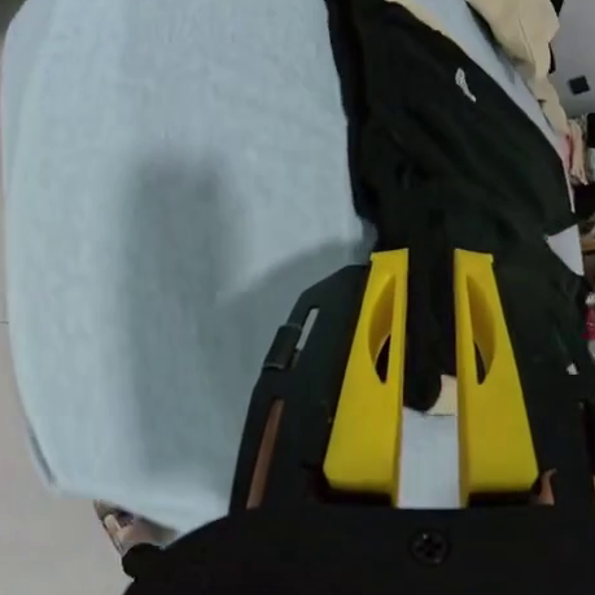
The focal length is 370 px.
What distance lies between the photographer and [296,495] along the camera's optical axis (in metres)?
0.065

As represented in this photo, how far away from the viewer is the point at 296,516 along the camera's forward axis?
2.22 inches

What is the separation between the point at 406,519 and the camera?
51 mm

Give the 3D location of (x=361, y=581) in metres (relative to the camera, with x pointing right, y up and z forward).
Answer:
(0.006, -0.042, 0.046)

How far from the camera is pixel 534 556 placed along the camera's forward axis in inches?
1.53

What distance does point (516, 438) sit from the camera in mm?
60

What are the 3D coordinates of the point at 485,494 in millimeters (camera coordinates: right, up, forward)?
(32, -38, 57)

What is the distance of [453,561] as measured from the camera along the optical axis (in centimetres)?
4.3

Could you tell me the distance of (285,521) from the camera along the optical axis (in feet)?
0.184

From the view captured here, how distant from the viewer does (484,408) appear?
6.7 centimetres

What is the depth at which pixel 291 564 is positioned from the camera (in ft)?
0.165
